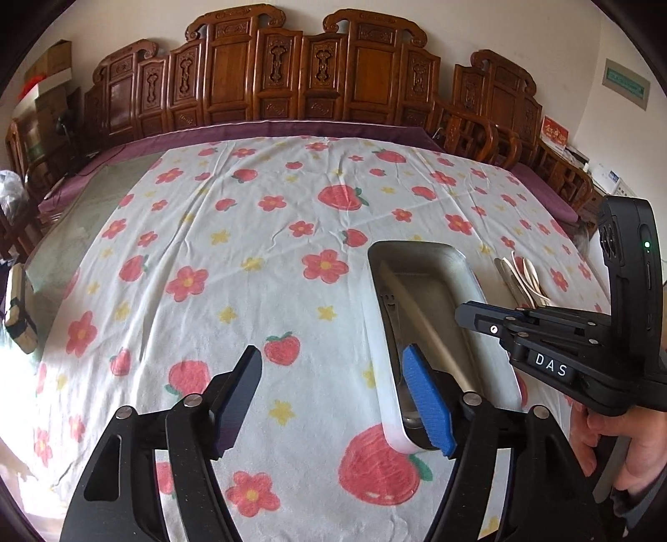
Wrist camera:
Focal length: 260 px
- At what distance from the camera does the spot at pixel 478,186 appear in centimeters? Number only.
= 52.4
- Give me the depth of the spot at pixel 284,252. I need it in centimeters. Number only.
= 31.8
- Compute the depth of the spot at pixel 219,412 in camera coordinates. I need it in centimeters. Number only.
= 7.1
